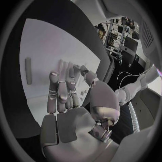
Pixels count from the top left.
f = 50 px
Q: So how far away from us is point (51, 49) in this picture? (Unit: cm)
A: 9.3 centimetres, roughly.
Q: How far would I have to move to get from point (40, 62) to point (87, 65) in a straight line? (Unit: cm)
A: 19.5 centimetres or so.
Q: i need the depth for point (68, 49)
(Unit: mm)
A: Maybe 127 millimetres.
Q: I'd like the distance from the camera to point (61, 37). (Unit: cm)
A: The depth is 9.5 centimetres.
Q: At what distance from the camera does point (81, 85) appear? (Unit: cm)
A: Close to 26.4 centimetres.
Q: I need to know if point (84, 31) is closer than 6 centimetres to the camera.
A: no
